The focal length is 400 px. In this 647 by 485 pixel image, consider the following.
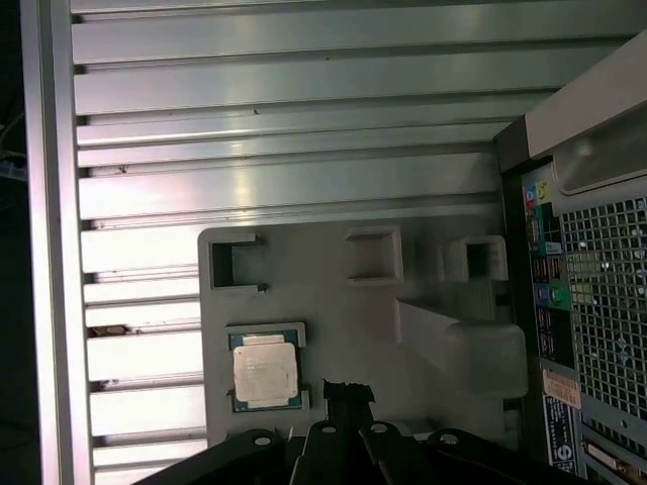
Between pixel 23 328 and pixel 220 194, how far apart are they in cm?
109.6

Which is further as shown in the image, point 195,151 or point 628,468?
point 195,151

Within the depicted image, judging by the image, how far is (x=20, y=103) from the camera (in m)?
1.095

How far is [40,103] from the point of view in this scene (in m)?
0.299

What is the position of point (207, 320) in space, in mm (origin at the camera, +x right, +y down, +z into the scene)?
(-83, 52, 290)

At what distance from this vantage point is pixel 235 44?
0.306 meters

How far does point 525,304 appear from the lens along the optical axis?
28.8cm

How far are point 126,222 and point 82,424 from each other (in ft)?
0.496

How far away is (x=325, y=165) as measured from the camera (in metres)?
0.304

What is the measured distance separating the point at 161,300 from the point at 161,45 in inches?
7.65

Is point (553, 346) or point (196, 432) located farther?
point (196, 432)

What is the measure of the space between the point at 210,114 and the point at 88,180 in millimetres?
104

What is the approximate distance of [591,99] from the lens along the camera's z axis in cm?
19.4

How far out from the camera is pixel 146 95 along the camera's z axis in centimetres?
30.2

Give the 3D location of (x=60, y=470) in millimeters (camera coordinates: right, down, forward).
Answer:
(-189, 161, 287)

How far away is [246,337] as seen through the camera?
27.7 centimetres

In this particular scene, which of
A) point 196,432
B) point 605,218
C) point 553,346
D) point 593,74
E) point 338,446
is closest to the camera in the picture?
point 338,446
